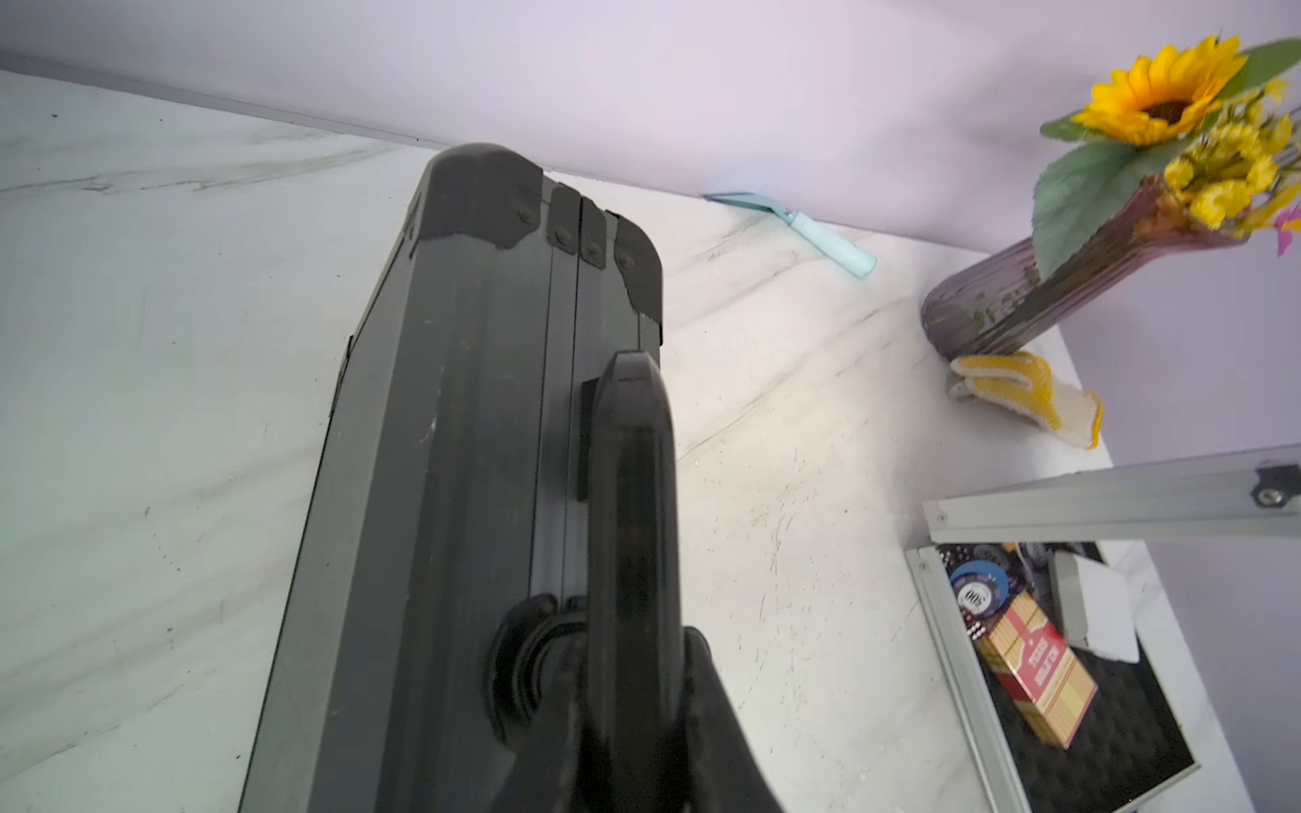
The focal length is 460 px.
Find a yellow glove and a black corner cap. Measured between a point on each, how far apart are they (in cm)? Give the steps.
Yellow glove: at (1014, 382), depth ~ 48.6 cm
Black corner cap: at (481, 181), depth ~ 14.7 cm
Offset across the image ~ 45.2 cm
Depth offset = 48.6 - 14.7 = 33.9 cm
Distance = sqrt(offset across the image**2 + depth offset**2) = sqrt(45.2**2 + 33.9**2) = 56.5 cm
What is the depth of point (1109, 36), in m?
0.383
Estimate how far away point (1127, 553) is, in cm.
48.9
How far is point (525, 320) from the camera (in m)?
0.139
